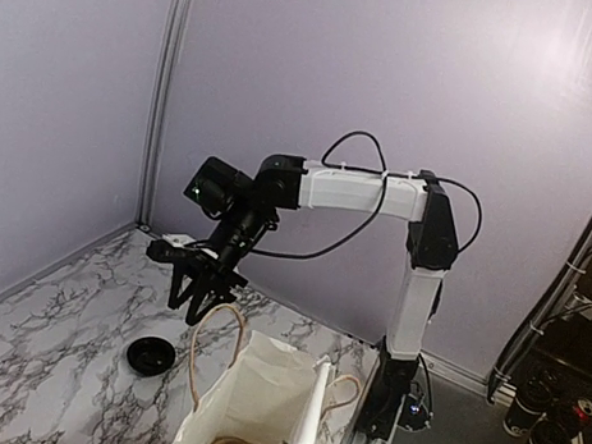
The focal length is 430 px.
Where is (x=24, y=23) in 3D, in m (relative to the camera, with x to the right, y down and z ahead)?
(-0.463, -0.347, 0.591)

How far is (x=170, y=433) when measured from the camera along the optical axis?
61.8 cm

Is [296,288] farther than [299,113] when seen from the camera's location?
Yes

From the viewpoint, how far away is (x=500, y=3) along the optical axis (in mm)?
668

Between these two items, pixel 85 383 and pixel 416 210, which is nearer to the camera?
pixel 416 210

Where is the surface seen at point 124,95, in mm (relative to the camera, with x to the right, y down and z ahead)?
(-392, -294, 913)

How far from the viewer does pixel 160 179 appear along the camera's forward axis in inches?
44.21

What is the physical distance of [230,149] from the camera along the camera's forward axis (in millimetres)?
1007

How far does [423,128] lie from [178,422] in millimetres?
700

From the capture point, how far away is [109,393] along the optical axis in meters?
0.65

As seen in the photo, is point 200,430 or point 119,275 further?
point 119,275

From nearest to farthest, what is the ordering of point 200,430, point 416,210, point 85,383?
point 200,430 < point 416,210 < point 85,383

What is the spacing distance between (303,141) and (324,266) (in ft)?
0.98

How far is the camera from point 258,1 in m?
0.86

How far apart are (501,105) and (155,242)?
2.134ft

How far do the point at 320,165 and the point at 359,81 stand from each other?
0.32 metres

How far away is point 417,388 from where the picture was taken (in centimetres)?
85.9

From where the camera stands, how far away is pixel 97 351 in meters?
0.71

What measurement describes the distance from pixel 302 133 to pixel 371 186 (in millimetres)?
378

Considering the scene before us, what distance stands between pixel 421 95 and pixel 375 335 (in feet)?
1.89

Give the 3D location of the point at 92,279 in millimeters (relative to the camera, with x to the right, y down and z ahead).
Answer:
(-450, 124, 878)

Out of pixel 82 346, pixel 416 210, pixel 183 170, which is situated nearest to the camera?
pixel 416 210

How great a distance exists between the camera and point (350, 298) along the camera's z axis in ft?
3.34
